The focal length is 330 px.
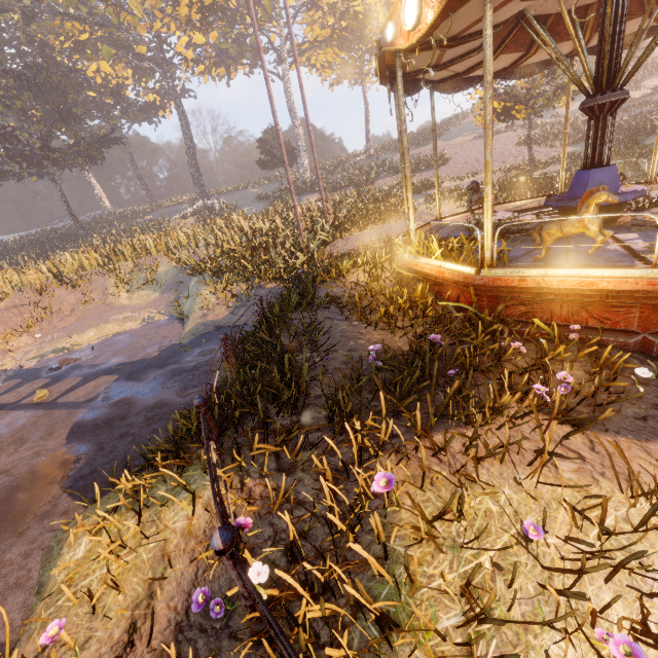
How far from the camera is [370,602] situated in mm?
2020

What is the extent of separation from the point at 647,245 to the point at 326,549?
5.97m

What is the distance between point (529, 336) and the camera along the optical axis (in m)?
4.90

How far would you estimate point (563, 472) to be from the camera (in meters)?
2.72

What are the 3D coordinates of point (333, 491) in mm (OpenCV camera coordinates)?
(42, 1469, 2967)

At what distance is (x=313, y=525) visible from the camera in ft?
9.94

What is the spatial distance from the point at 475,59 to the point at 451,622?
30.4 feet

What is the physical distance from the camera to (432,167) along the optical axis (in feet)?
87.1

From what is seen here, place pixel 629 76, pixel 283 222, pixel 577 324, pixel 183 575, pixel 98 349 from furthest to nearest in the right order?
pixel 283 222, pixel 98 349, pixel 629 76, pixel 577 324, pixel 183 575

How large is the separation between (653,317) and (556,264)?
1287 mm

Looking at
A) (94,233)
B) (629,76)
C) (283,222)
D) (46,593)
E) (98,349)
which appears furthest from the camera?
(94,233)

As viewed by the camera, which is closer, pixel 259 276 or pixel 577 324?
pixel 577 324

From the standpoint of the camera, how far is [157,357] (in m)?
9.24

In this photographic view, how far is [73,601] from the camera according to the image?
3.26m

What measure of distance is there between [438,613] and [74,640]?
329 centimetres

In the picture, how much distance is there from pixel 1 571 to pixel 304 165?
40729 mm

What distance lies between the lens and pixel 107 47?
101ft

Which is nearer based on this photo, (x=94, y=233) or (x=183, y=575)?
(x=183, y=575)

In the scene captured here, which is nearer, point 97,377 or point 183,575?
point 183,575

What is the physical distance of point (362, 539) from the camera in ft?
8.82

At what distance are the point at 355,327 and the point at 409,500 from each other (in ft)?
13.0

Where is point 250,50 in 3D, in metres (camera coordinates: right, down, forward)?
(-9.52, -33.65, 39.81)

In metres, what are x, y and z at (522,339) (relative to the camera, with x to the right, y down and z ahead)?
(2.93, 0.16, 4.98)
